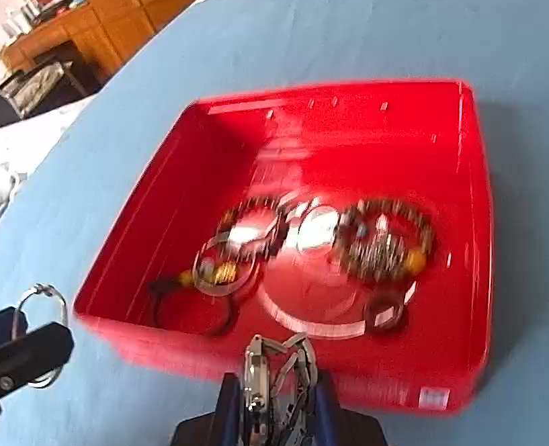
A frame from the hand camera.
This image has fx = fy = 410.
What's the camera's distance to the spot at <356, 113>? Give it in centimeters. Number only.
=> 33.6
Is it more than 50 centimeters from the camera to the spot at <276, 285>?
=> No.
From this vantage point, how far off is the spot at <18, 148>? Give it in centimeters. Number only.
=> 150.0
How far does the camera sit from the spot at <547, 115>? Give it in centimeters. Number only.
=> 33.2
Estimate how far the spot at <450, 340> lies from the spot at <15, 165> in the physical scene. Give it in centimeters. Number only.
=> 149.4
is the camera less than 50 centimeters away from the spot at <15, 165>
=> No.
